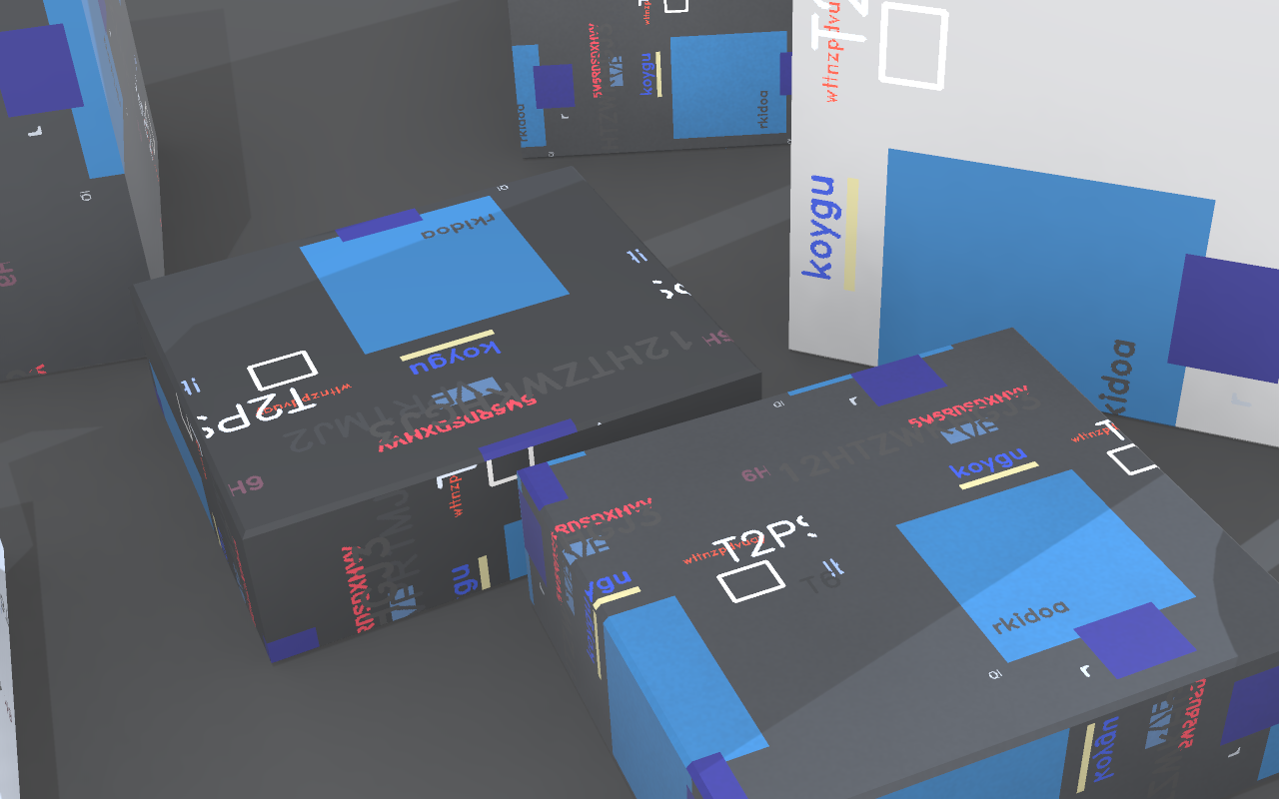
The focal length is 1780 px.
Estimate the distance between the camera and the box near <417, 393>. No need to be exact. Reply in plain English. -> I'd say 28 centimeters.
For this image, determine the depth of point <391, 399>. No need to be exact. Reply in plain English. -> That's 27 centimeters.
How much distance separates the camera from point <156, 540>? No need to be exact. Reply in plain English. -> It's about 29 centimeters away.
